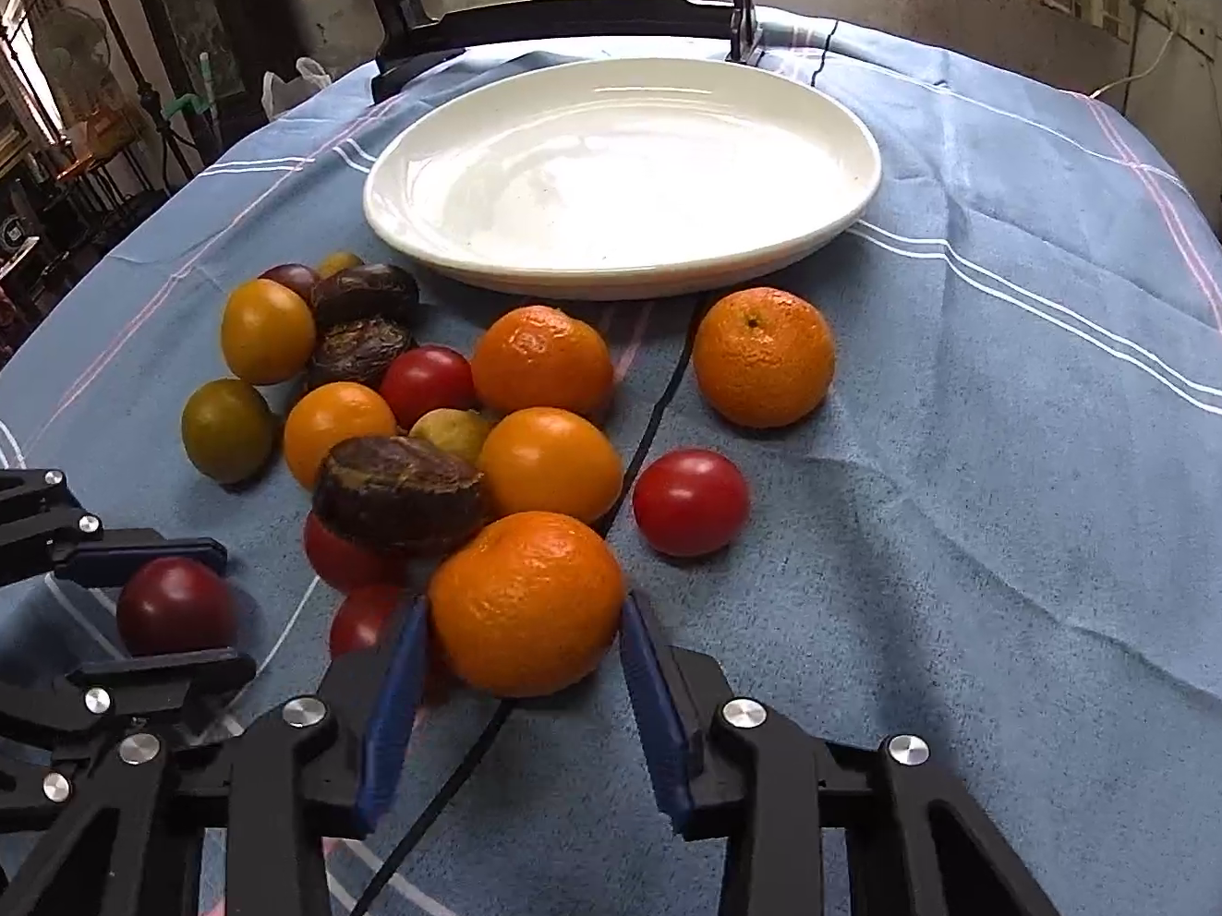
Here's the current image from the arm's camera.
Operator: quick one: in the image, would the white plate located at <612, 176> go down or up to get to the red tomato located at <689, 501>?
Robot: Down
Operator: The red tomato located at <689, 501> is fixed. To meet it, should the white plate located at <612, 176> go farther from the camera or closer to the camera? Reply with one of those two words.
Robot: Closer
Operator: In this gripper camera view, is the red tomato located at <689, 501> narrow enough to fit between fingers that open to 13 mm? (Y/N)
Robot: N
